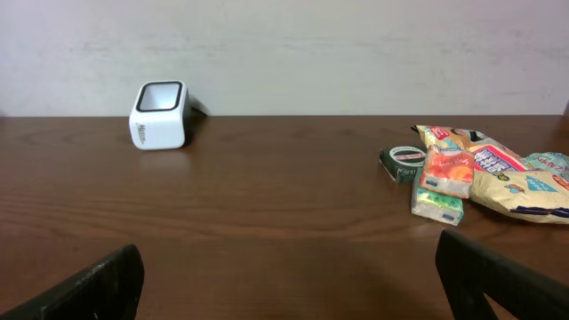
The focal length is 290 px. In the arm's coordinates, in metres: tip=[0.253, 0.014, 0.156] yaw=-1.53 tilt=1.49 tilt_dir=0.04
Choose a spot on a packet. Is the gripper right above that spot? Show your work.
Packet: pixel (436, 205)
Where the gripper would land: below the picture
Offset right in the picture: about 0.175 m
Offset up in the picture: about 0.198 m
Picture right, in the arm's axes = (cos(yaw), sin(yaw)) = (cos(-1.53), sin(-1.53)) = (0.041, -0.999)
Picture up, in the arm's axes = (-sin(yaw), cos(yaw)) = (0.999, 0.041)
Move = offset right * picture right + offset up * picture up = 0.175 * (0.041, -0.999) + 0.198 * (0.999, 0.041) = (0.205, -0.167) m
Goal = tip + move = (0.253, 0.014) + (0.205, -0.167) = (0.458, -0.153) m
Length of the move = sqrt(0.205^2 + (-0.167)^2) = 0.264 m
Lined up (within 0.02 m)? 0.264 >= 0.02, so no
